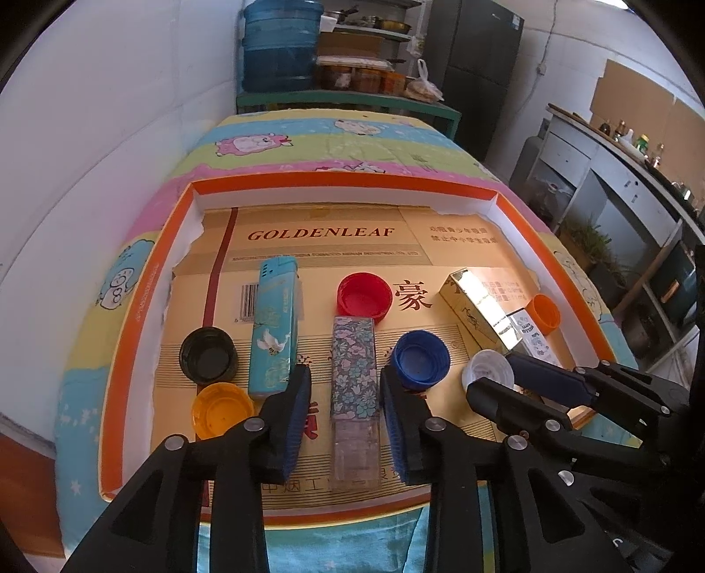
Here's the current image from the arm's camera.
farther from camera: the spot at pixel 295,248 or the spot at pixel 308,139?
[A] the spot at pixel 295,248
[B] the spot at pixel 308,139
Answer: B
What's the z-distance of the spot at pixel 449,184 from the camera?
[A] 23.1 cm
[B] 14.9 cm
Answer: A
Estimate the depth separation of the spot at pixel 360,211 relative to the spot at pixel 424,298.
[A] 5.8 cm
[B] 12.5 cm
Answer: A
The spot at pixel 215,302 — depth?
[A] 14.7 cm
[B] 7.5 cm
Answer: A
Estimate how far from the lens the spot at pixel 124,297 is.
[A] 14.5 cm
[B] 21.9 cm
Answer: A
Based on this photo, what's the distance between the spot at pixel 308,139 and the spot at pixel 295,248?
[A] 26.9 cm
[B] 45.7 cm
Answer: A
